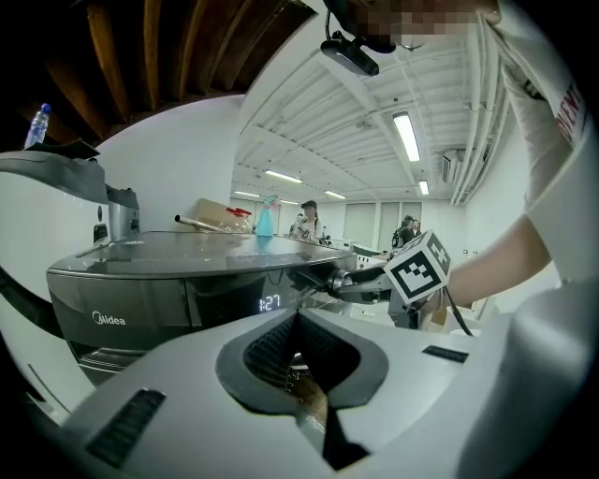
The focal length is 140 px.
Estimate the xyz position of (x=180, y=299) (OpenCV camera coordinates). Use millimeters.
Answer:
(-122, 64, 116)

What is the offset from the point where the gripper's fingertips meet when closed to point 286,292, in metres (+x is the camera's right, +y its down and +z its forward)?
(-0.023, 0.027, 0.094)

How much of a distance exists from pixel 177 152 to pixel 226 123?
0.706 m

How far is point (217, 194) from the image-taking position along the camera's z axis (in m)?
1.476

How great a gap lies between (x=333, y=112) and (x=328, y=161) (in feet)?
5.134

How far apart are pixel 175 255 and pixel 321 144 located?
3108 millimetres

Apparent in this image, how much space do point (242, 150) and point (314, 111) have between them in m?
1.940

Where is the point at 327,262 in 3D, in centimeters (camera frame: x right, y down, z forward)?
(5.8, 4.6, 26.5)

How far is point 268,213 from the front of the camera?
644 mm

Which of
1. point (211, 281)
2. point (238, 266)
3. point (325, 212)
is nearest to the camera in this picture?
point (211, 281)

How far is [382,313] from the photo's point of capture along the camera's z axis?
1.988 metres

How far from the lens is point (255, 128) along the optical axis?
202.5 cm

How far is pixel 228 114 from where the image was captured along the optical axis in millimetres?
1295

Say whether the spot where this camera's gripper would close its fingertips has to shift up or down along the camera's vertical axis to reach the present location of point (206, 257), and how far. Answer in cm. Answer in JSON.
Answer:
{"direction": "up", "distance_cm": 2.5}

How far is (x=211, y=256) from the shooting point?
0.194 metres

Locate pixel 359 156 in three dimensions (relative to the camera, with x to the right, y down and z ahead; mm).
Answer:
(1396, -1824, 2720)

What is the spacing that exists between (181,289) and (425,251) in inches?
10.92

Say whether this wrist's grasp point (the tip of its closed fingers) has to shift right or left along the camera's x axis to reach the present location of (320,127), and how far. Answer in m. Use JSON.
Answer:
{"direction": "right", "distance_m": 0.389}

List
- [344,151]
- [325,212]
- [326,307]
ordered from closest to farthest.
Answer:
[326,307]
[344,151]
[325,212]

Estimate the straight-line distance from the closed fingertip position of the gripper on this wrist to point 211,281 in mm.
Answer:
104

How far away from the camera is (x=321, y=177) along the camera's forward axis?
162.86 inches

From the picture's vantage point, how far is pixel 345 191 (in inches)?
178.69

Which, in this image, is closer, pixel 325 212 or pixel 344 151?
pixel 344 151

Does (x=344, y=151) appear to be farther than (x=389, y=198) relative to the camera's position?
No

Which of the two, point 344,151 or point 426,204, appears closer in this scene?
point 344,151

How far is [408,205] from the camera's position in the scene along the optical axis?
398.3 cm

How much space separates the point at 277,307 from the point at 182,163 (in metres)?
1.661
